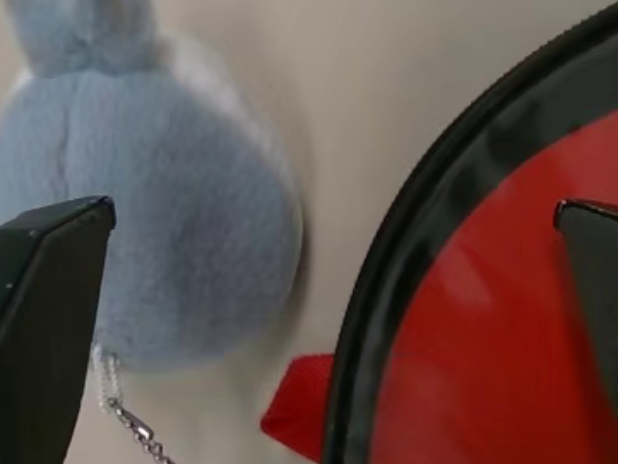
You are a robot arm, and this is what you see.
**I'd like the distance from the camera to the point at (309,149). Use inches.**
6.6 in

**What is the depth value of the point at (279,81)? Use inches.**
7.1 in

**For the point at (543,283) and the point at (338,250), whose distance to the camera is larger?**
the point at (338,250)

**The point at (543,283) to the point at (499,170), how far? Use inches.**
0.9 in

